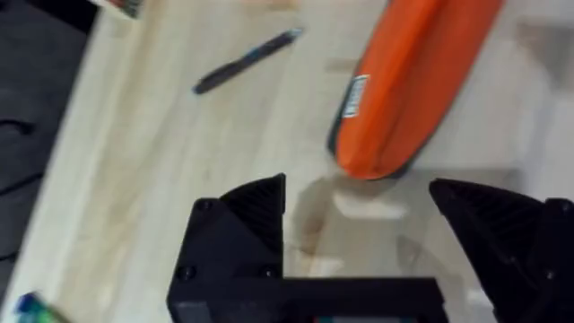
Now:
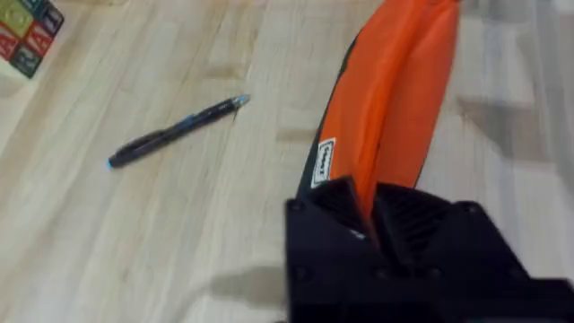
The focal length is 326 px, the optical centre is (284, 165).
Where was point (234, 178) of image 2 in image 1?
[287, 104]
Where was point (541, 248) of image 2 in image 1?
[564, 178]
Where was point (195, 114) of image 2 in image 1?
[259, 46]
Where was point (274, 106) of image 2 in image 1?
[326, 36]
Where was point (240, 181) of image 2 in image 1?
[292, 106]
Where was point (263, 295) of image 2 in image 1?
[304, 196]
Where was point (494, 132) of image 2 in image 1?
[549, 59]
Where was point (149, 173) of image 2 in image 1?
[223, 98]
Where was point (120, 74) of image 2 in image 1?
[199, 11]
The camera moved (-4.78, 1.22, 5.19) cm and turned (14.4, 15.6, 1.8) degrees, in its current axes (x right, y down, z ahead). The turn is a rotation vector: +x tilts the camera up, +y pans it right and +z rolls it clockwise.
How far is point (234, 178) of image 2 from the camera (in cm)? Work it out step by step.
Same point in image 1: (287, 104)
Lens distortion: small
With the camera's turn undone = (287, 104) rotated by (-14.4, -15.6, -1.8) degrees = (196, 188)
Shift in x = 196 - 234 = -38 px
Pixels from centre = 196 - 284 = -88 px
Depth = (focal length * move right - pixels from centre * move ahead) / shift = (326 * (-4.78) - (-88) * 5.19) / (-38) = (-1558.28 - (-456.72)) / (-38) = -1101.56 / (-38) = 29.0 cm
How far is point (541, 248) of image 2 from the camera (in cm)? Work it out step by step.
Same point in image 1: (564, 178)
Lens distortion: small
With the camera's turn undone = (564, 178) rotated by (-14.4, -15.6, -1.8) degrees = (444, 247)
Shift in x = 444 - 541 = -97 px
Pixels from centre = 444 - 284 = 160 px
Depth = (focal length * move right - pixels from centre * move ahead) / shift = (326 * (-4.78) - 160 * 5.19) / (-97) = (-1558.28 - 830.4) / (-97) = -2388.68 / (-97) = 24.6 cm
